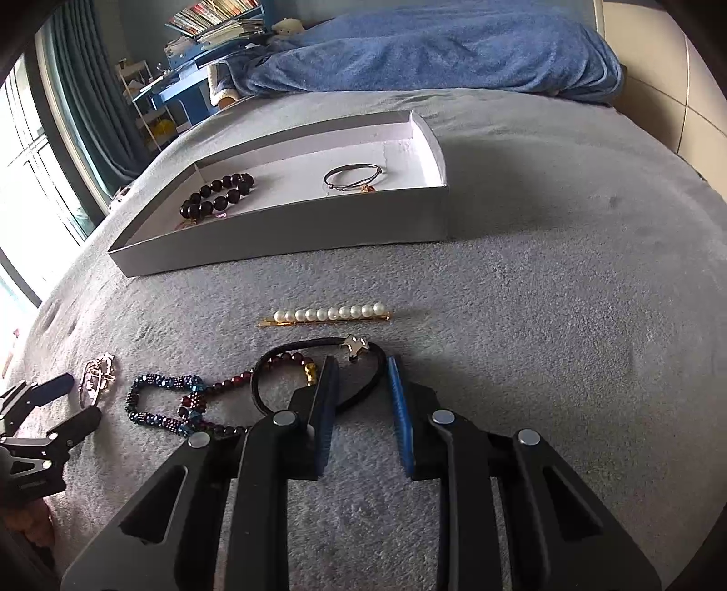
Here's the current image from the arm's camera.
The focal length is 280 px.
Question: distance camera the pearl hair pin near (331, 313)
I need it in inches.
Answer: 5.3 in or so.

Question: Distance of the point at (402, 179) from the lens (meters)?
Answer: About 0.213 m from the camera.

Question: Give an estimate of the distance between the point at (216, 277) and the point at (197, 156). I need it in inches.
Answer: They're about 17.6 in apart.

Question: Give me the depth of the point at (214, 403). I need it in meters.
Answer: It's about 0.117 m away.

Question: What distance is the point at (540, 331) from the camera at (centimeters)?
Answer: It's roughly 11.2 cm from the lens.

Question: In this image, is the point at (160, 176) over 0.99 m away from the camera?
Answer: No

